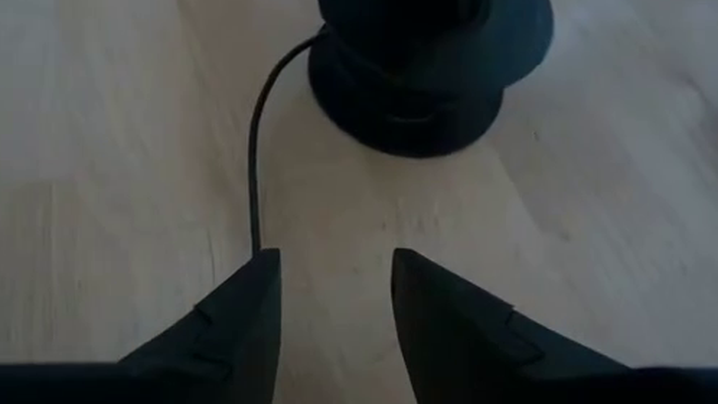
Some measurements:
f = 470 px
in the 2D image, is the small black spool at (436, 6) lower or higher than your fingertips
In the 2D image, the small black spool at (436, 6) appears higher than the fingertips.
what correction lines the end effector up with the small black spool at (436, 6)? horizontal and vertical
Just 1.1 inches to the right and 2.3 inches up.
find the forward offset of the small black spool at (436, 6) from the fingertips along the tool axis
It's 1.6 inches.
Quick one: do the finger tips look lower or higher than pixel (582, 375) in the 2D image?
The finger tips are higher in the 2D image.
